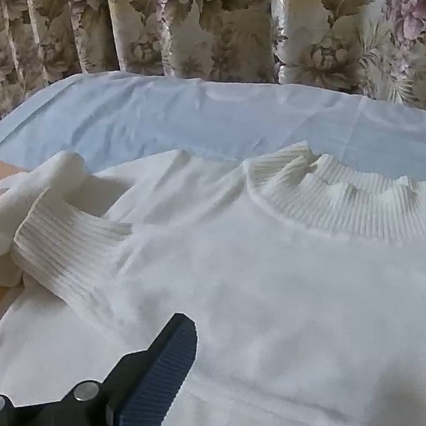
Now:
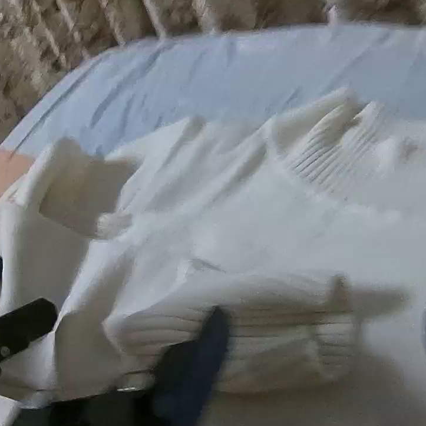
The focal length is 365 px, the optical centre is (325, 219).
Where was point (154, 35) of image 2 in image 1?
[117, 67]
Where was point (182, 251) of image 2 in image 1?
[181, 254]
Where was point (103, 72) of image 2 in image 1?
[79, 96]
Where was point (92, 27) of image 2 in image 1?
[56, 47]
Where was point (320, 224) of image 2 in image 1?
[291, 240]
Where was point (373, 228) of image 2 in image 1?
[329, 245]
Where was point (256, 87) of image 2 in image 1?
[227, 132]
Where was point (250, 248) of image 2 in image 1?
[238, 254]
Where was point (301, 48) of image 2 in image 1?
[264, 103]
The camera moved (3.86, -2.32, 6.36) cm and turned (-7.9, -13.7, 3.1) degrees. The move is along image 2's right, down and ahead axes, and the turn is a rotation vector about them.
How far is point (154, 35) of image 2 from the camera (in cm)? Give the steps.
In image 1: (117, 67)
Lens distortion: too large to triangulate
Estimated depth ≈ 64.7 cm
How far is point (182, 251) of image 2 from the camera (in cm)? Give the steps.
In image 1: (181, 254)
Lens distortion: too large to triangulate
Estimated depth ≈ 18.7 cm
